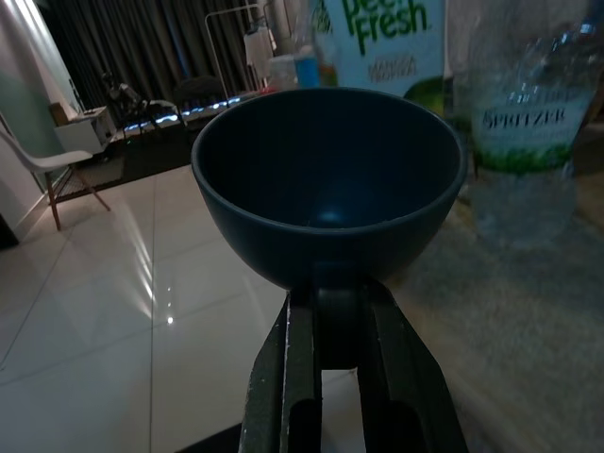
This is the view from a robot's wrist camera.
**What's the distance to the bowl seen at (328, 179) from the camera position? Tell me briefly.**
The depth of the bowl seen at (328, 179) is 0.172 meters.

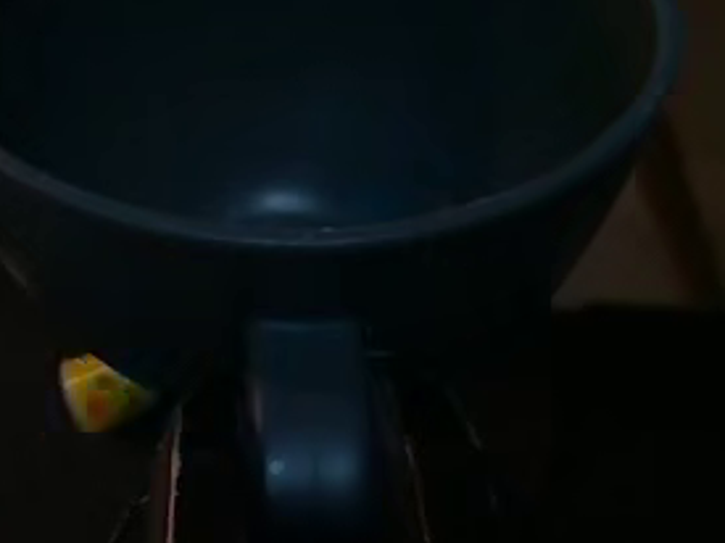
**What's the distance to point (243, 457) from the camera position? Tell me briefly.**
The depth of point (243, 457) is 0.088 meters.

